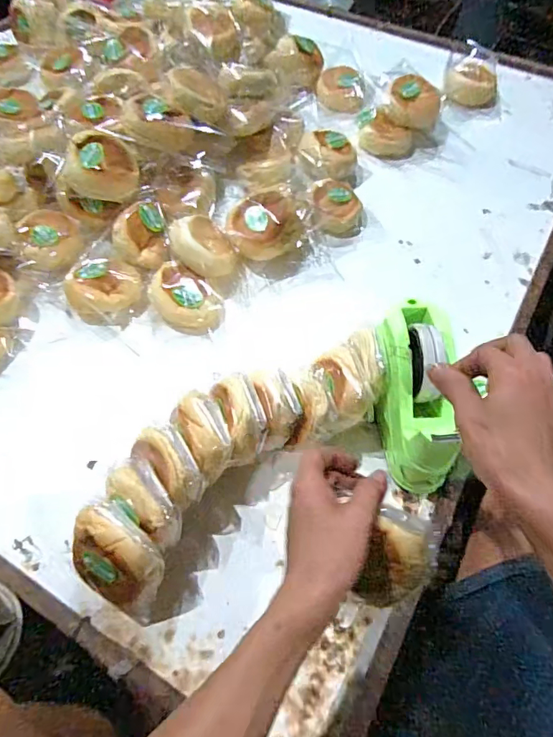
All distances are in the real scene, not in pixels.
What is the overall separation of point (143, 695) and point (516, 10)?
69.62 inches

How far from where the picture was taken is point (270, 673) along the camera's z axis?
0.276 m

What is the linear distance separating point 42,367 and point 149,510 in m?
0.277

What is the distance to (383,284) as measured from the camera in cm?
67.6

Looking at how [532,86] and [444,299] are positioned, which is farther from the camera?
[532,86]

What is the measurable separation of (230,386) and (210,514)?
14.4 cm

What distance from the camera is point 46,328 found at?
24.25 inches

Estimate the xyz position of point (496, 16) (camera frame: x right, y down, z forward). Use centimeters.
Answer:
(64.0, -102.7, 134.2)

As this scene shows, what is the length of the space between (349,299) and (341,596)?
1.460ft

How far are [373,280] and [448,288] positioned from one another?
110 mm

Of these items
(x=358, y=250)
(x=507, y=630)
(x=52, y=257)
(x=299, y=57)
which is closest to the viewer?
(x=507, y=630)

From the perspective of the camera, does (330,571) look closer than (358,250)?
Yes

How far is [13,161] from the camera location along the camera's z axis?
2.278ft

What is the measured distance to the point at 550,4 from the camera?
4.110 feet

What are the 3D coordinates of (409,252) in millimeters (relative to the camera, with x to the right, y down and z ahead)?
(204, -178, 706)

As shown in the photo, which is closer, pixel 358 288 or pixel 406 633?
pixel 406 633

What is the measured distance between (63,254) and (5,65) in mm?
588

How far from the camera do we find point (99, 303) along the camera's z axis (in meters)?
0.600

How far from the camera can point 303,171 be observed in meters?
0.775

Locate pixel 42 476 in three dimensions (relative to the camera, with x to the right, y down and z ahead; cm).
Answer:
(-26.5, 12.2, 52.2)

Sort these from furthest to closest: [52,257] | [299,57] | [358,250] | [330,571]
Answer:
[299,57]
[358,250]
[52,257]
[330,571]

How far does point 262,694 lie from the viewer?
0.271 meters

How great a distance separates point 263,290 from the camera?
25.71 inches
